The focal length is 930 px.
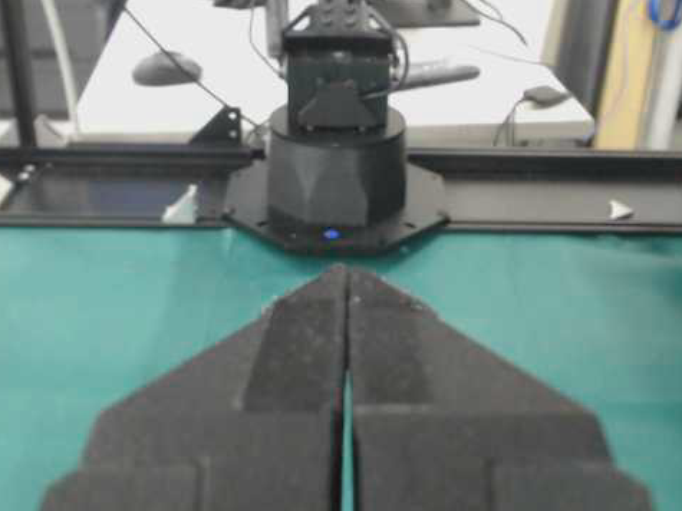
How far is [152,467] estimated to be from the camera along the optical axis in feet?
0.273

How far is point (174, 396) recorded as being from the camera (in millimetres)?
98

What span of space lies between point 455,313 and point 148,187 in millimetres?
345

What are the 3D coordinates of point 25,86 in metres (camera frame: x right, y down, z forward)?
(-0.322, -0.172, 0.954)

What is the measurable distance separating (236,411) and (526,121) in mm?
1118

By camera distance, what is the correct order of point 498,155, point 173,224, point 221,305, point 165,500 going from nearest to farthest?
1. point 165,500
2. point 221,305
3. point 173,224
4. point 498,155

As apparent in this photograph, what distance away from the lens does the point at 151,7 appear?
1.587 meters

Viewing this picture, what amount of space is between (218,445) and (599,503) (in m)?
0.035

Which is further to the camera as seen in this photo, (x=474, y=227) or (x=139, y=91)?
(x=139, y=91)

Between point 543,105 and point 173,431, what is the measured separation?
1181 millimetres

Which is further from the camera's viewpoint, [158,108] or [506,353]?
[158,108]

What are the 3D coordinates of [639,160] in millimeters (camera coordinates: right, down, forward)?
(301, -96, 940)

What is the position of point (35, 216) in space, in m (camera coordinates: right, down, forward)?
(-0.269, -0.035, 0.824)

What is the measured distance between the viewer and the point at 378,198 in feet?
2.614

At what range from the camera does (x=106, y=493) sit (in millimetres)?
80

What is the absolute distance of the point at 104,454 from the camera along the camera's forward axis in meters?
0.085

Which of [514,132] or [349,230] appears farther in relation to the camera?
[514,132]

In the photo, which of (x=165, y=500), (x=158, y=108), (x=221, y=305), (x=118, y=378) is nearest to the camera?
(x=165, y=500)

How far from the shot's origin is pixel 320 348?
115mm

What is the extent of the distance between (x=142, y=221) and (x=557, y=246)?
1.186 feet

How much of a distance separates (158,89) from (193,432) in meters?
1.157

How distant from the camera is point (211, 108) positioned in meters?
1.161

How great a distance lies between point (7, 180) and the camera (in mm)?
918
